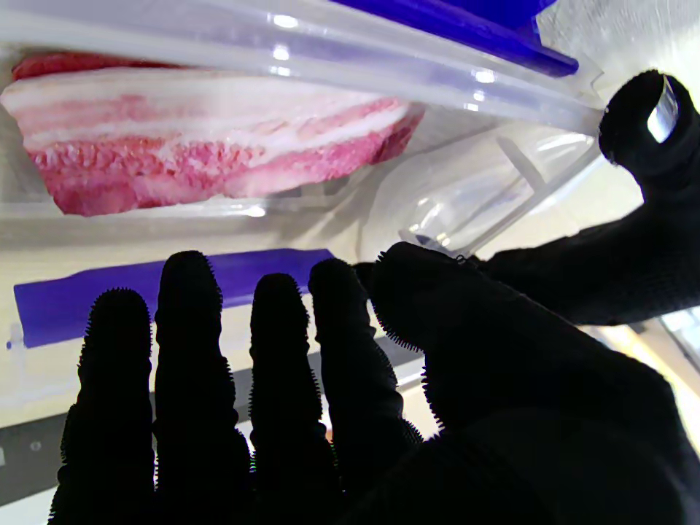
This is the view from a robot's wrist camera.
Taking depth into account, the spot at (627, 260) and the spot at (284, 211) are 15.5cm apart.
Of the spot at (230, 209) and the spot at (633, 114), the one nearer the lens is the spot at (633, 114).
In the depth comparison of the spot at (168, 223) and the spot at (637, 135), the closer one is the spot at (637, 135).
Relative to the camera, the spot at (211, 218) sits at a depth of 19.5cm.
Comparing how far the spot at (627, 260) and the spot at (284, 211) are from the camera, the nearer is the spot at (627, 260).
